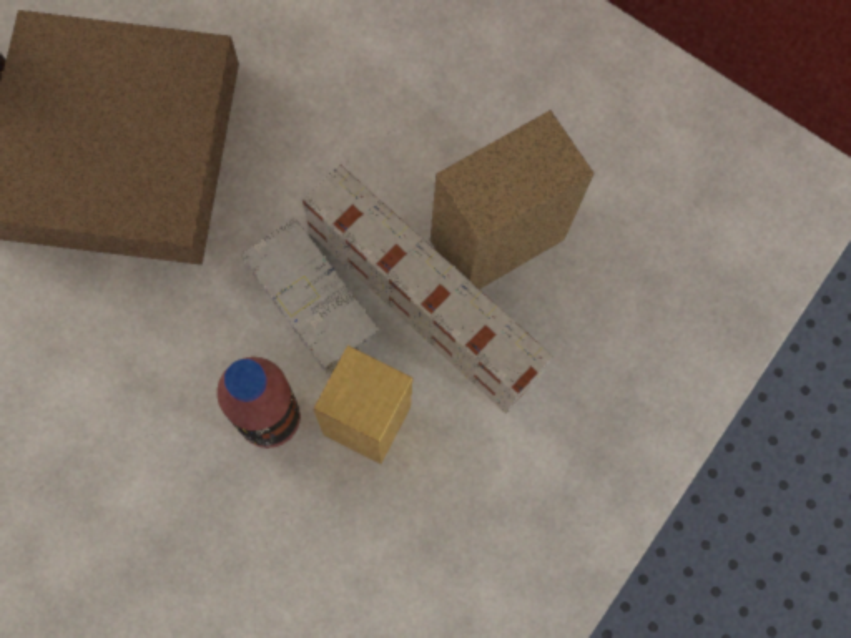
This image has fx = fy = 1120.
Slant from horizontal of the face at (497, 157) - 0°
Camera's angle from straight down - 15°
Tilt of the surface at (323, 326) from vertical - 90°
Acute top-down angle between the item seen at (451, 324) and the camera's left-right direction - 43°
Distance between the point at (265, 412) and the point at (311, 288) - 167 millimeters
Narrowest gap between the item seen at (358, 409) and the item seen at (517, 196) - 113 millimeters
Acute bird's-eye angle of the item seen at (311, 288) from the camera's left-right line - 53°
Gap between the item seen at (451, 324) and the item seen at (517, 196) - 9 millimeters
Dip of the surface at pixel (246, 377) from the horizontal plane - 0°
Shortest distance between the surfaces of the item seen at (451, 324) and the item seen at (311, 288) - 5 millimeters
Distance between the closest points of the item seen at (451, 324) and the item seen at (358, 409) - 54 millimeters
